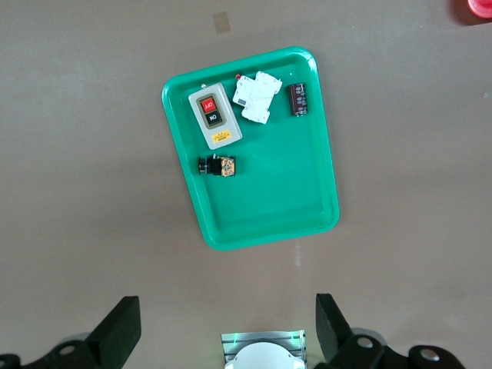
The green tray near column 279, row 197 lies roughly 0.415m from the fingertips.
